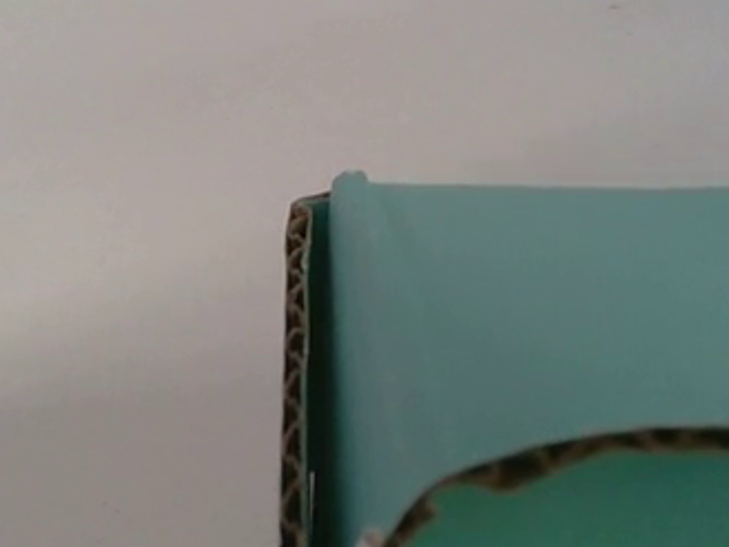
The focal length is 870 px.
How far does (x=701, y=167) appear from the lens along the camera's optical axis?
28.5 centimetres

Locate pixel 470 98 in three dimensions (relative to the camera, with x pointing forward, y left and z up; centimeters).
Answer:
(29.7, -3.5, 5.7)

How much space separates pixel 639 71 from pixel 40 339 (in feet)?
0.78

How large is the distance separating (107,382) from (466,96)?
0.17 meters

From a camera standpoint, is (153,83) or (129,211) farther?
(153,83)

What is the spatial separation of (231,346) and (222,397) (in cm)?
1.5

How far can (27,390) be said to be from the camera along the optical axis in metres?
0.18

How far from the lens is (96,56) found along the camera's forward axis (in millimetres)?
282

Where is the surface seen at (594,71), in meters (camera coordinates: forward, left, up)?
(0.324, -0.081, 0.071)

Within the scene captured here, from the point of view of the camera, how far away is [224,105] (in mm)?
271

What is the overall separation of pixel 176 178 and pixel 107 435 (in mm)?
91

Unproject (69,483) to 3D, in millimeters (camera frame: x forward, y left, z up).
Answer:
(160, 57, -40)

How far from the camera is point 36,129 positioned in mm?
247

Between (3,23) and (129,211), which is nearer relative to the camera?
(129,211)

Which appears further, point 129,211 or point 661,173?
point 661,173

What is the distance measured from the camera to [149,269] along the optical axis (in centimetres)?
21.0

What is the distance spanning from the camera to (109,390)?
0.588ft

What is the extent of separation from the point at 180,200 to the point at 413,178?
68mm

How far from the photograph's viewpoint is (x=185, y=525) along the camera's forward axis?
0.517 ft

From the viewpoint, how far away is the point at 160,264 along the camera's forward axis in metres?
0.21

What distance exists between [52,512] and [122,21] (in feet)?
0.65
